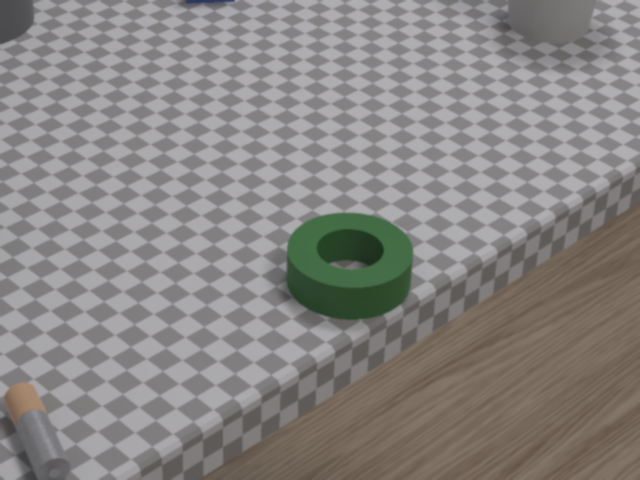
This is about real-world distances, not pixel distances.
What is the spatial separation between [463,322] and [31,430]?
1.455m

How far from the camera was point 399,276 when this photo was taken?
0.745m

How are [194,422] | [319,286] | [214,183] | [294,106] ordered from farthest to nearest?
1. [294,106]
2. [214,183]
3. [319,286]
4. [194,422]

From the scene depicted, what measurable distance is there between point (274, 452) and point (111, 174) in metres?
1.079

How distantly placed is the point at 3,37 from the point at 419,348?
3.832 feet

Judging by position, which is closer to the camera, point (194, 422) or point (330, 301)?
point (194, 422)

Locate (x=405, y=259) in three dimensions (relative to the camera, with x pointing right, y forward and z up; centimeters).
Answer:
(4.0, 75.4, -0.9)

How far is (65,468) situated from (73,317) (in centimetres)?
10.7

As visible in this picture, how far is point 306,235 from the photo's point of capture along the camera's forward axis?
0.767m

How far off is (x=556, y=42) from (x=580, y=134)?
0.333 feet

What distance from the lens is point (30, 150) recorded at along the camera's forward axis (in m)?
0.854

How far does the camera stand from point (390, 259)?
29.67 inches

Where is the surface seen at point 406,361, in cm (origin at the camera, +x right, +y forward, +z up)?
(10.9, 201.7, -15.3)

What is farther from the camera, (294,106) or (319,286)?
(294,106)

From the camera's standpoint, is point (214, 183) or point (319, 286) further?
point (214, 183)

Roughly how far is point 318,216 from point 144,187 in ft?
0.339

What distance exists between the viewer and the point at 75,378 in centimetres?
70.8

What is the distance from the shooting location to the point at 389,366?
200.8cm

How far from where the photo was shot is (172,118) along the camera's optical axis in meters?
0.884

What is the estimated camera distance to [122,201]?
818mm

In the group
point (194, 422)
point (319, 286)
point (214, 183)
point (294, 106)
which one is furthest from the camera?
point (294, 106)

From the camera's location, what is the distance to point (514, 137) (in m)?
0.879

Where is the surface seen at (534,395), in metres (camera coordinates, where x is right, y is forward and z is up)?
(0.263, 1.973, -0.191)
